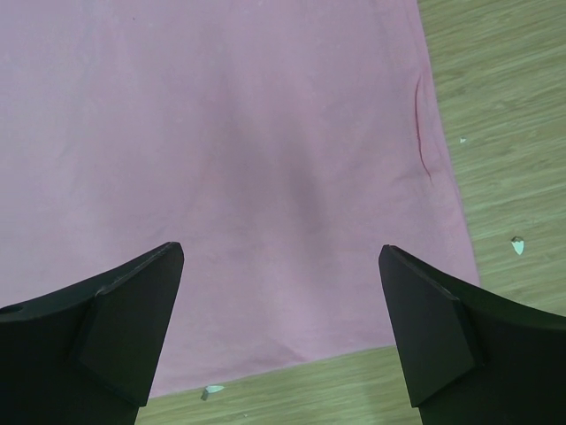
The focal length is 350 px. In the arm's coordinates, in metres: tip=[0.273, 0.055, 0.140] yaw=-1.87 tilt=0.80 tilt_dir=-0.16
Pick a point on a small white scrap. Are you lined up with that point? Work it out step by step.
Small white scrap: pixel (517, 243)
Where the gripper would land if lowered vertically: (303, 221)
Offset right in the image ≈ 0.162 m
Offset up in the image ≈ -0.014 m
Image right, in the arm's axes = (cos(yaw), sin(yaw)) = (cos(-1.87), sin(-1.87)) = (-0.295, -0.956)
Image up, in the arm's axes = (-sin(yaw), cos(yaw)) = (0.956, -0.295)
Move = offset right * image right + offset up * image up = 0.162 * (-0.295, -0.956) + (-0.014) * (0.956, -0.295) = (-0.061, -0.151) m
Target = tip + move = (0.273, 0.055) + (-0.061, -0.151) = (0.212, -0.096) m
Length of the move = sqrt((-0.061)^2 + (-0.151)^2) = 0.163 m
Lined up (within 0.02 m)? 0.163 >= 0.02, so no
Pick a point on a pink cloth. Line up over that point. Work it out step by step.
Pink cloth: pixel (263, 135)
Where the gripper would land if lowered vertically: (303, 221)
Offset right in the image ≈ -0.030 m
Offset up in the image ≈ 0.067 m
Image right, in the arm's axes = (cos(yaw), sin(yaw)) = (cos(-1.87), sin(-1.87)) = (-0.295, -0.956)
Image up, in the arm's axes = (-sin(yaw), cos(yaw)) = (0.956, -0.295)
Move = offset right * image right + offset up * image up = -0.030 * (-0.295, -0.956) + 0.067 * (0.956, -0.295) = (0.073, 0.009) m
Target = tip + move = (0.273, 0.055) + (0.073, 0.009) = (0.346, 0.064) m
Length of the move = sqrt(0.073^2 + 0.009^2) = 0.074 m
Lined up before moving (within 0.02 m)? 0.074 >= 0.02, so no
